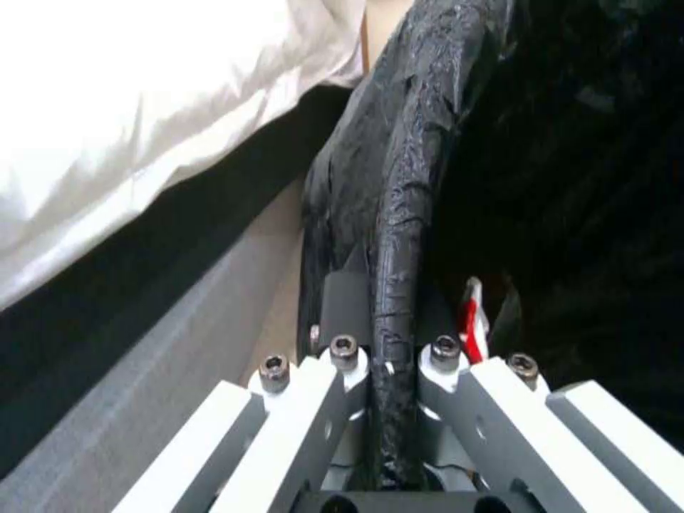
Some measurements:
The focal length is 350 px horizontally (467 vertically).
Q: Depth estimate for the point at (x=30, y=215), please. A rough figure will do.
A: Estimated at 23 centimeters.
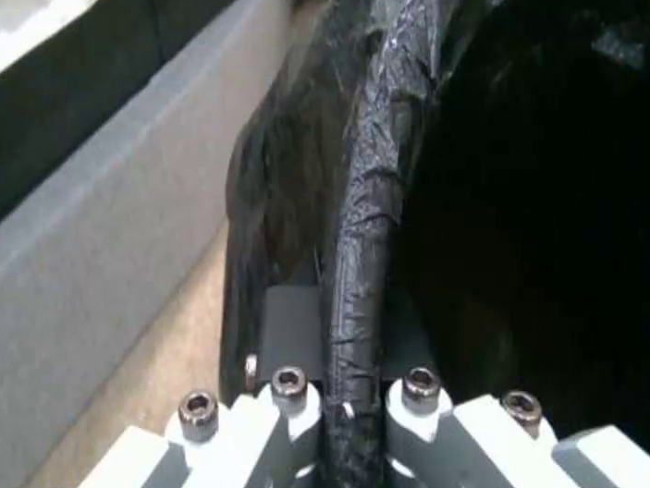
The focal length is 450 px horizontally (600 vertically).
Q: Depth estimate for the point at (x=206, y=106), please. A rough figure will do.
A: Estimated at 56 centimeters.
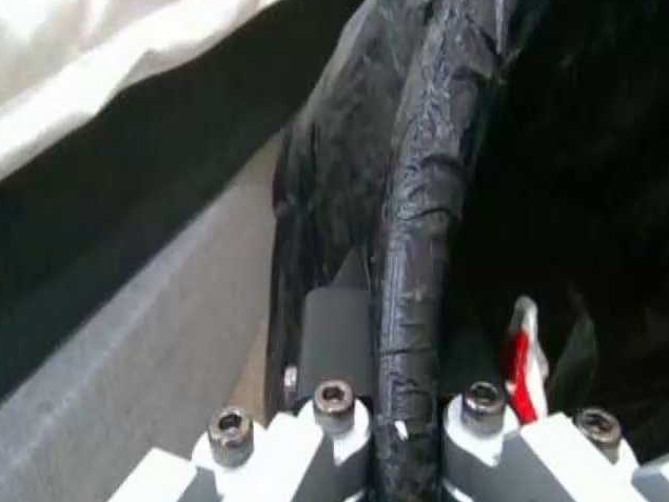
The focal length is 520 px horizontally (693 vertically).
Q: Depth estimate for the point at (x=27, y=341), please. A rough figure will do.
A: Estimated at 34 centimeters.
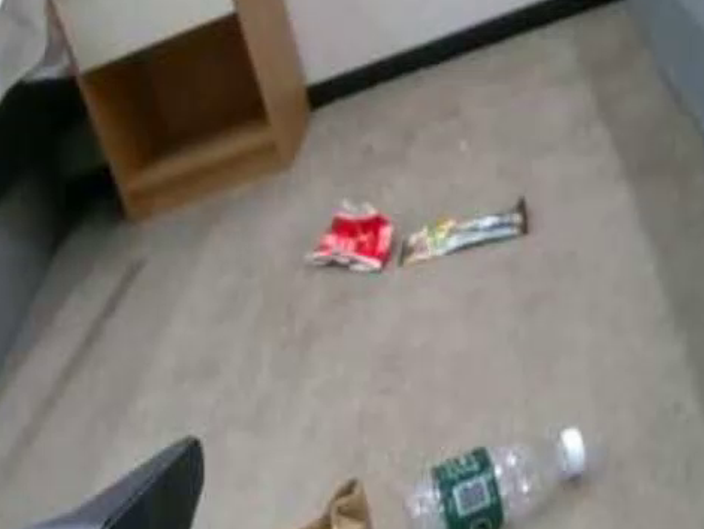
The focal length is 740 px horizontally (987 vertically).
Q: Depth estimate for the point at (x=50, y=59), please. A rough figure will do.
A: Estimated at 168 centimeters.
